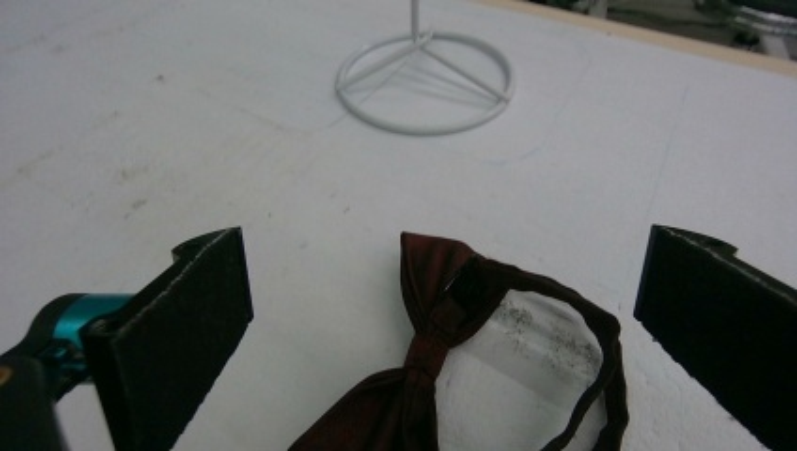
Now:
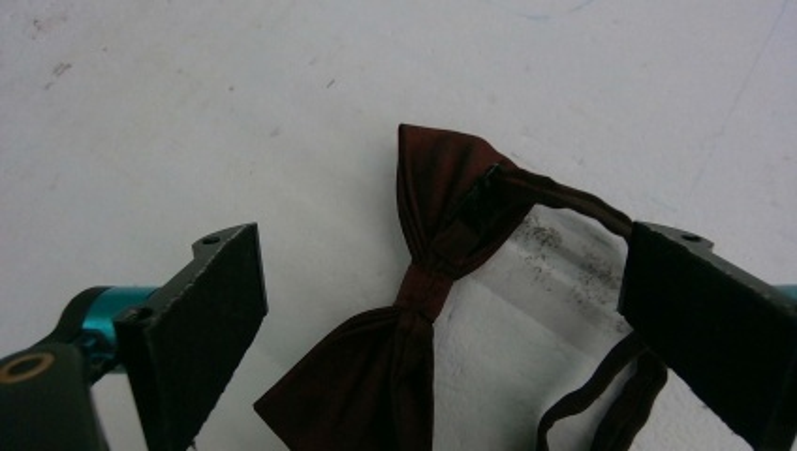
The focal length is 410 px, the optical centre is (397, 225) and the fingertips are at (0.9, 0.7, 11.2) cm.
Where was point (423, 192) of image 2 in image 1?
[421, 280]
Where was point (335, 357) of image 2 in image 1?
[353, 411]
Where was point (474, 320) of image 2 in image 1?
[468, 385]
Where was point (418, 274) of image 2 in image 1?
[421, 340]
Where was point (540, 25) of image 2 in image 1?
[500, 168]
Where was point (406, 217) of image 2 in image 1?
[409, 298]
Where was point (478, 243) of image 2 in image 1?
[465, 317]
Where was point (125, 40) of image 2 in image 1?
[189, 183]
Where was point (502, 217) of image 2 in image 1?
[484, 298]
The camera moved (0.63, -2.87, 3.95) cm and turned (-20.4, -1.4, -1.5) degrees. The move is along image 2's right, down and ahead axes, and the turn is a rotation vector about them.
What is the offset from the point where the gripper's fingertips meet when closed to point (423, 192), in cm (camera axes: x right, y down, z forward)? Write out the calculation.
Same point in image 1: (421, 280)
Lens distortion: small
Corrected for the turn = (421, 280) rotated by (20.4, 1.4, 1.5) degrees = (432, 133)
Parallax in y = 133 - 192 = -59 px
Pixels from centre = 133 - 225 = -92 px
Depth = (focal length * move down - pixels from centre * move ahead) / parallax = (410 * (-2.87) - (-92) * 3.95) / (-59) = (-1176.7 - (-363.4)) / (-59) = -813.3 / (-59) = 13.8 cm
Right of the camera = (x - centre x) * depth / focal length = (423 - 397) * 13.8 / 410 = 0.9 cm
Down from the camera = (y - centre y) * depth / focal length = (192 - 225) * 13.8 / 410 = -1.1 cm
From the fingertips = (right, down, depth) - fingertips = (0.9, -1.1, 13.8) - (0.9, 0.7, 11.2) = (0.0, -1.8, 2.6) cm
Between the fingers? no
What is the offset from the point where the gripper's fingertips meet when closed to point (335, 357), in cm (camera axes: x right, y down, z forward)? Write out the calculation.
Same point in image 1: (353, 411)
Lens distortion: small
Corrected for the turn = (353, 411) rotated by (20.4, 1.4, 1.5) degrees = (364, 253)
Parallax in y = 253 - 357 = -104 px
Pixels from centre = 253 - 225 = 28 px
Depth = (focal length * move down - pixels from centre * move ahead) / parallax = (410 * (-2.87) - 28 * 3.95) / (-104) = (-1176.7 - 110.6) / (-104) = -1287.3 / (-104) = 12.4 cm
Right of the camera = (x - centre x) * depth / focal length = (335 - 397) * 12.4 / 410 = -1.9 cm
Down from the camera = (y - centre y) * depth / focal length = (357 - 225) * 12.4 / 410 = 4.0 cm
From the fingertips = (right, down, depth) - fingertips = (-1.9, 4.0, 12.4) - (0.9, 0.7, 11.2) = (-2.8, 3.3, 1.2) cm
Between the fingers? no
